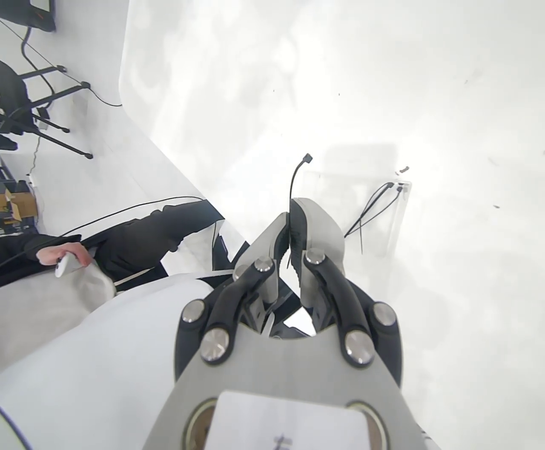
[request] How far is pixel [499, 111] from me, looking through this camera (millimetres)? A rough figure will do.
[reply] 148 millimetres
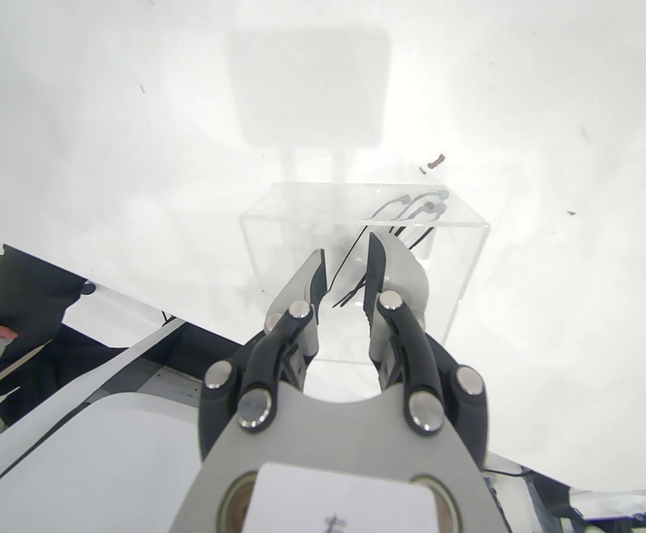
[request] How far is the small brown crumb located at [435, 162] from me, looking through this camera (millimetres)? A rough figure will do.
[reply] 110 millimetres
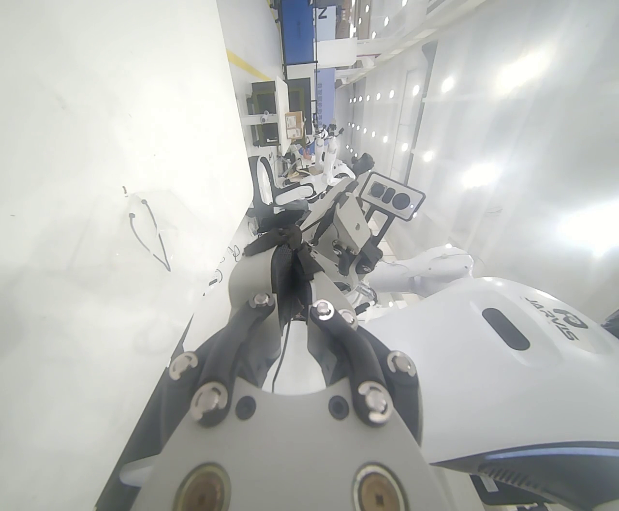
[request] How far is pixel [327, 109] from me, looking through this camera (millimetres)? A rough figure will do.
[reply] 5720 millimetres
